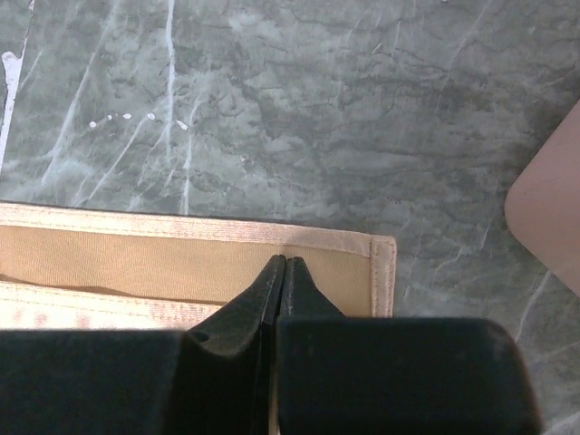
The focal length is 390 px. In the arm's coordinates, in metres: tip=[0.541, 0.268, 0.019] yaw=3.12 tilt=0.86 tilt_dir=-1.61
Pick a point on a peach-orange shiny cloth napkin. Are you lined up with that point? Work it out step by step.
Peach-orange shiny cloth napkin: at (23, 266)
Spot straight below the gripper: (288, 263)
Error right in the image ≈ -0.101 m
Error up in the image ≈ 0.000 m
Image right, in the arm's axes = (cos(yaw), sin(yaw)) = (cos(3.12), sin(3.12)) = (-1.000, 0.022)
Image up, in the arm's axes = (-sin(yaw), cos(yaw)) = (-0.022, -1.000)
Move = error right · image right + error up · image up = -0.101 · (-1.000, 0.022) + 0.000 · (-0.022, -1.000) = (0.101, -0.002) m
Goal = tip + move = (0.541, 0.268) + (0.101, -0.002) = (0.642, 0.266) m
Distance to move = √(0.101² + (-0.002)²) = 0.101 m
Lined up (within 0.02 m)? 0.101 ≥ 0.02, so no
